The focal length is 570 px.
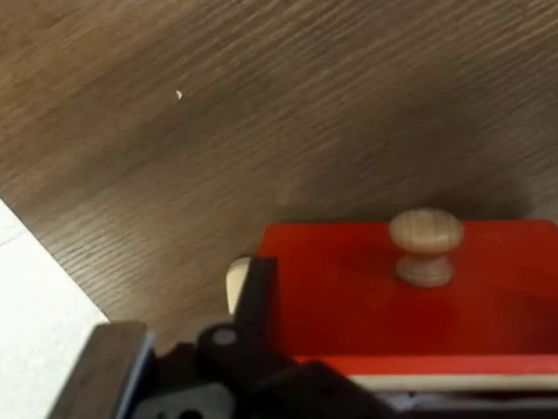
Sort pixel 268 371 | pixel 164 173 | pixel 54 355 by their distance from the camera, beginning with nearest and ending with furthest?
pixel 268 371 → pixel 164 173 → pixel 54 355

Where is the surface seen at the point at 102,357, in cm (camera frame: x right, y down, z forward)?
(-3.2, 2.7, 10.8)

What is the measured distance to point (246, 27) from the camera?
212 millimetres

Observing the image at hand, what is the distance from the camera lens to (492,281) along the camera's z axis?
18.1 cm

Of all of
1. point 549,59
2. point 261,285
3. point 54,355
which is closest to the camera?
point 261,285

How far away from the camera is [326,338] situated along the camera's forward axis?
158 millimetres

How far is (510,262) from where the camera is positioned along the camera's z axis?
19.1 cm

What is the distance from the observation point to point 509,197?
22.3 centimetres

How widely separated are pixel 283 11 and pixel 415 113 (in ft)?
0.20

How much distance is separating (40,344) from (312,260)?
3.472 ft

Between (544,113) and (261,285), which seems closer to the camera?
(261,285)

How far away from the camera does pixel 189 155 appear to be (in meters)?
0.23

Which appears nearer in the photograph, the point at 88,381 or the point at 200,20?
the point at 88,381

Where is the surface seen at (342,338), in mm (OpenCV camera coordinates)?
(18, 36, 157)

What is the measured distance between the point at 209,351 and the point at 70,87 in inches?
6.07

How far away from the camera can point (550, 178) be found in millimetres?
218

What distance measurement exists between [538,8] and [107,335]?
177 mm

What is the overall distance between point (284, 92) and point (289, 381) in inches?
5.72

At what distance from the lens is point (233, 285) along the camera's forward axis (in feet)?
0.78

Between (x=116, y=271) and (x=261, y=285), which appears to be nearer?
(x=261, y=285)

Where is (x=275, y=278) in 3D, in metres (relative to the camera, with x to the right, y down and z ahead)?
(-0.001, 0.017, 0.142)

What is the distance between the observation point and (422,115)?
215 millimetres

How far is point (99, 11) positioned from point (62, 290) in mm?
945
